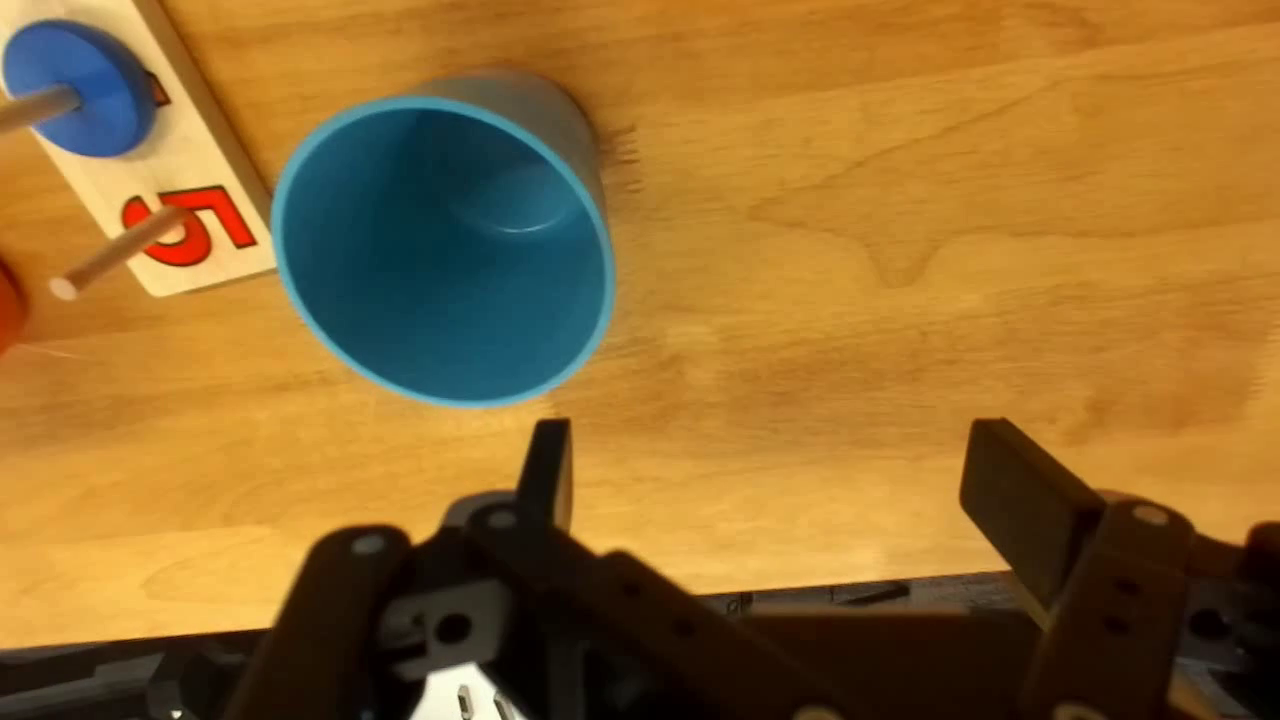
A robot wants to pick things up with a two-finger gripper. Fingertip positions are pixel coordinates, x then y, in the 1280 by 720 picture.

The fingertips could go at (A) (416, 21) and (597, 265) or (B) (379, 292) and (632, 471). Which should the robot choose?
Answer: A

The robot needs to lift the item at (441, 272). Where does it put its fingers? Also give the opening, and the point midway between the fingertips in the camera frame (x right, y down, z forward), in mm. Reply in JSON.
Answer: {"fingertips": [[381, 66], [636, 231]], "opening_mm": 90, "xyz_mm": [-39, -65, 228]}

